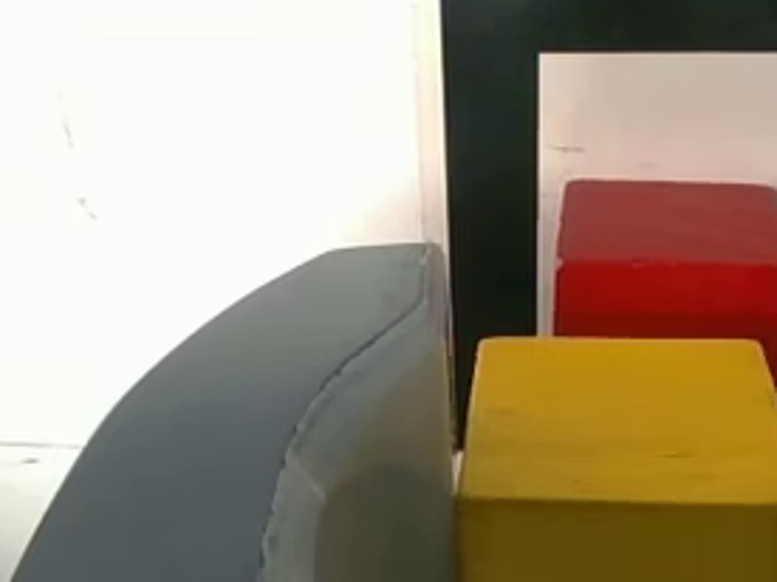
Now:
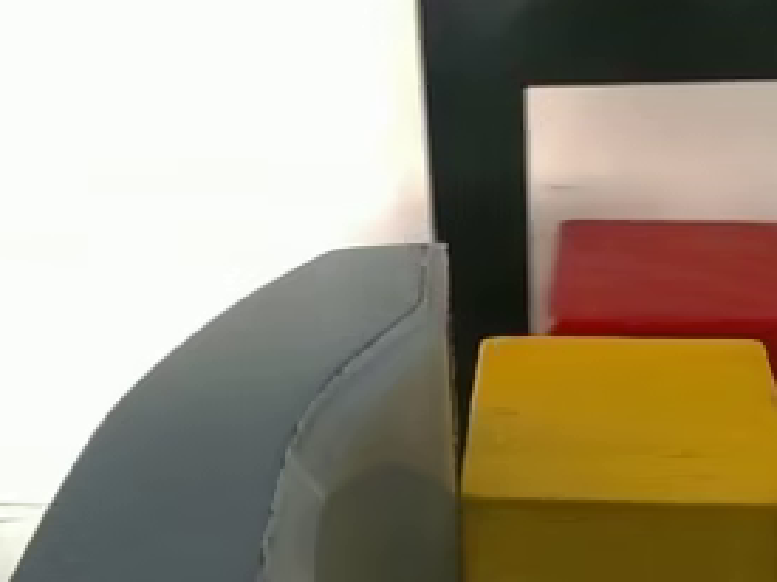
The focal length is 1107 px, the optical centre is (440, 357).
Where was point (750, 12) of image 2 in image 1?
out of view
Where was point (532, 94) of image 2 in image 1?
[544, 61]
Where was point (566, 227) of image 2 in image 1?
[572, 187]
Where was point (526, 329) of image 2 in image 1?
[533, 295]
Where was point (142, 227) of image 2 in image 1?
[171, 180]
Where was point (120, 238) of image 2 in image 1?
[149, 191]
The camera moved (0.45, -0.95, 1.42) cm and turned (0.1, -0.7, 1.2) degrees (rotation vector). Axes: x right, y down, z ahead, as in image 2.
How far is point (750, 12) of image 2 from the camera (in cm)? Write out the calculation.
In image 1: out of view, so can't triangulate
Depth ≈ 18.1 cm
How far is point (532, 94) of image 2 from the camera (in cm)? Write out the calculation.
In image 1: (544, 61)
Lens distortion: small
Corrected for the turn = (544, 61) rotated by (-0.1, 0.7, -1.2) degrees = (551, 60)
Disparity in y = 60 - 94 = -34 px
Pixels from centre = 60 - 357 = -297 px
Depth = (focal length * move down - pixels from centre * move ahead) / disparity = (1107 * (-0.95) - (-297) * 1.42) / (-34) = (-1051.65 - (-421.74)) / (-34) = -629.91 / (-34) = 18.5 cm
